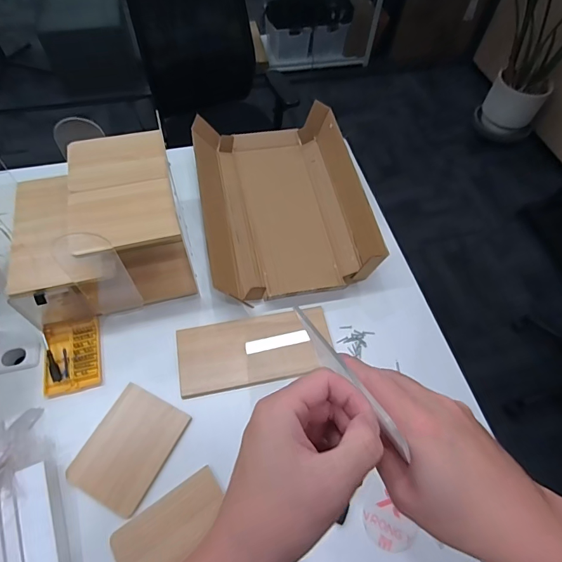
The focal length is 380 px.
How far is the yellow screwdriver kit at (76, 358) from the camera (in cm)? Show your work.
Endpoints: (72, 322), (72, 393)
Real size ≈ 15.5 cm
Apparent size = 393 − 322 = 71 px
Depth = focal length × real size / apparent size = 380 × 15.5 / 71 = 83.0 cm
